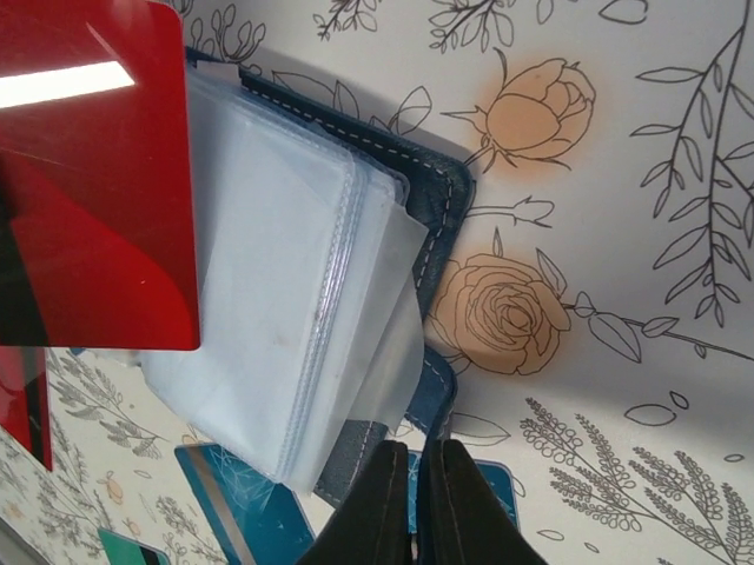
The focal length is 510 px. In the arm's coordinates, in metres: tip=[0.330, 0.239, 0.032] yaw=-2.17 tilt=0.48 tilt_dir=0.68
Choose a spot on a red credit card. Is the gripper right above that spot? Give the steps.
Red credit card: at (78, 283)
Going straight down, the gripper lands at: (473, 407)
Offset right in the image ≈ -0.086 m
Offset up in the image ≈ 0.028 m
Image right, in the arm's axes = (cos(yaw), sin(yaw)) = (cos(-2.17), sin(-2.17)) = (-0.564, -0.826)
Image up, in the arm's axes = (-sin(yaw), cos(yaw)) = (0.826, -0.564)
Move = offset right × image right + offset up × image up = -0.086 × (-0.564, -0.826) + 0.028 × (0.826, -0.564) = (0.072, 0.055) m
Goal = tip + move = (0.330, 0.239) + (0.072, 0.055) = (0.402, 0.294) m
Length of the move = √(0.072² + 0.055²) = 0.091 m
Lined up (within 0.02 m)? 0.091 ≥ 0.02, so no
